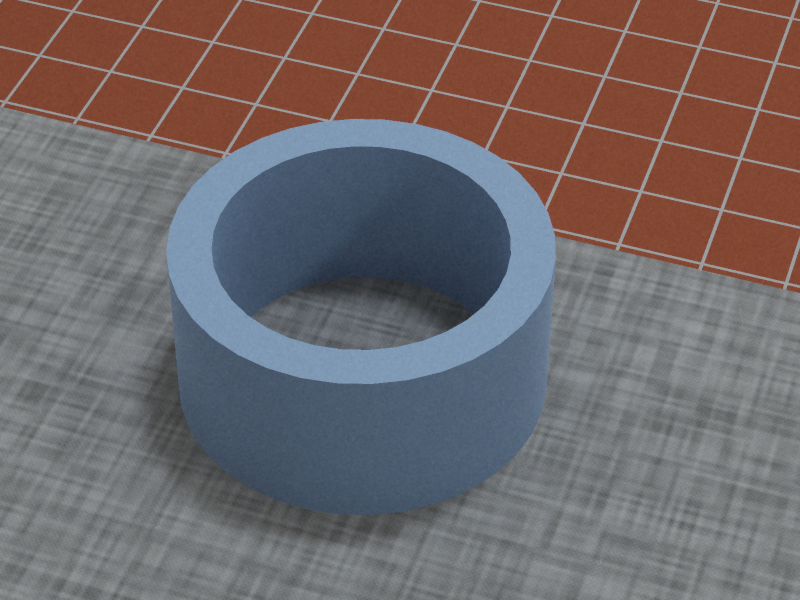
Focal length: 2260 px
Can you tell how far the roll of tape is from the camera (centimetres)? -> 54.3
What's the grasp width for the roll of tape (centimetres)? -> 9.5
